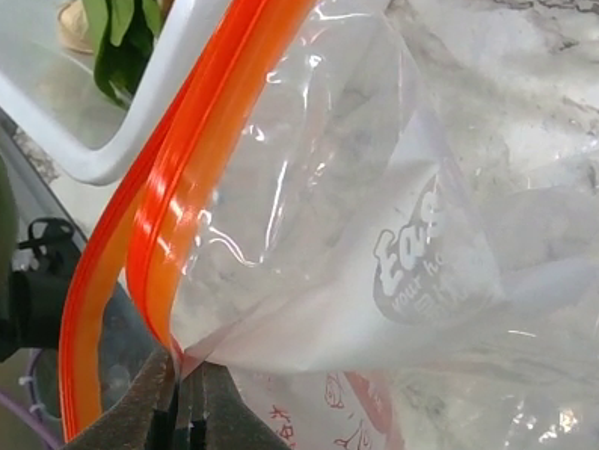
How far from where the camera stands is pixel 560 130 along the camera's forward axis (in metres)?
0.317

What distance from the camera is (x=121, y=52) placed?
47.4 centimetres

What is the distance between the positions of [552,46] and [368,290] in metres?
0.235

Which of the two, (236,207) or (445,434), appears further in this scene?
(445,434)

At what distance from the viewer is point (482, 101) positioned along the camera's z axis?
344 millimetres

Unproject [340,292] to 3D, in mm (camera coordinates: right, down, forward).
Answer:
(8, 14, 136)

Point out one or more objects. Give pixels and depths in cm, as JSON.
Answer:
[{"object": "zip-top bag", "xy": [420, 258], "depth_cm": 14.3}, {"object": "zipper", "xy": [213, 123], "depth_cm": 12.3}]

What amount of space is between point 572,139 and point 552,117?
0.048ft

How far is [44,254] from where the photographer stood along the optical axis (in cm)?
57.8

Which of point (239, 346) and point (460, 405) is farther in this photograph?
point (460, 405)

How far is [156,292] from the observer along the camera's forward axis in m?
0.120

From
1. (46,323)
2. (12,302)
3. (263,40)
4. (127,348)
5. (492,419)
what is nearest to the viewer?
(263,40)

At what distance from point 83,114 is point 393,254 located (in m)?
0.317

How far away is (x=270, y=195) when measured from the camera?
128 mm

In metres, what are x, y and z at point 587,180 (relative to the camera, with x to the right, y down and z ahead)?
(0.125, -0.019, 0.306)

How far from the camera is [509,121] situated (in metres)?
0.334

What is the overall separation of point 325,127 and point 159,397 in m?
0.063

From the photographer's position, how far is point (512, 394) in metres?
0.310
